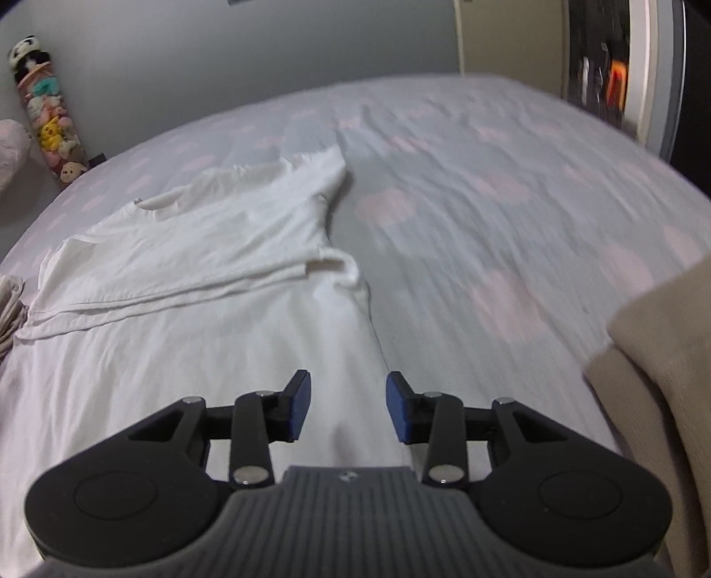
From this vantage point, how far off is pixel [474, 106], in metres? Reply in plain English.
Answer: Along the camera's viewing axis, pixel [474, 106] is 0.591 m out.
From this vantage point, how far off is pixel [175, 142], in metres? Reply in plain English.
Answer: Along the camera's viewing axis, pixel [175, 142] is 0.739 m out.
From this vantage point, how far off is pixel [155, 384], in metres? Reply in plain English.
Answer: Along the camera's viewing axis, pixel [155, 384] is 0.225 m out.
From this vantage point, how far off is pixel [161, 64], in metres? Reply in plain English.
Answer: Along the camera's viewing axis, pixel [161, 64] is 1.195 m out.
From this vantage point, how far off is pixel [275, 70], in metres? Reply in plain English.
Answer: Along the camera's viewing axis, pixel [275, 70] is 1.352 m out.
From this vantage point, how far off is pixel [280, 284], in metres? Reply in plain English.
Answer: Along the camera's viewing axis, pixel [280, 284] is 0.282 m out.
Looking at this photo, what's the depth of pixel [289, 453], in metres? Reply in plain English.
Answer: Pixel [289, 453] is at a depth of 0.180 m.
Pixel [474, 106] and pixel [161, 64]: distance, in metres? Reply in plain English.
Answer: A straight line from pixel [474, 106] to pixel [161, 64] would be 1.628 m long.
